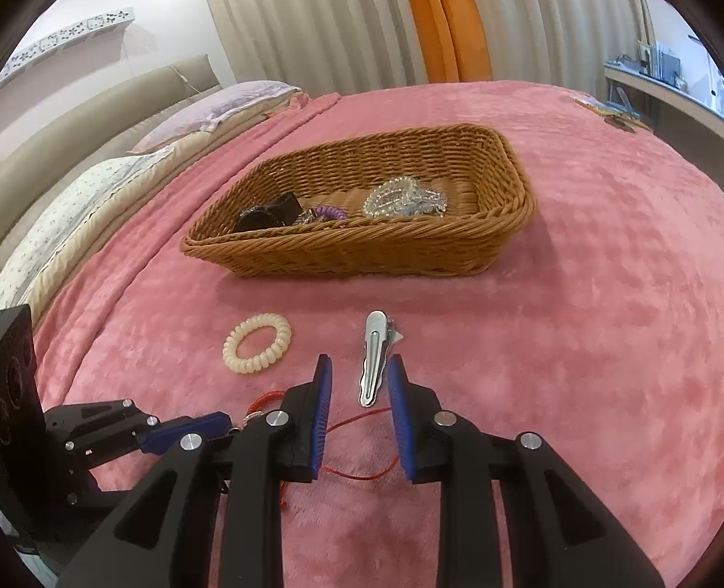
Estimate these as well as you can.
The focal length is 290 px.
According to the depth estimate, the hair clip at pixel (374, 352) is 0.161 metres from the camera.
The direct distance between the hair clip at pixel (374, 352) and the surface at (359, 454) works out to 0.059 metres.
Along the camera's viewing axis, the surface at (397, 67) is 1.386 metres out.
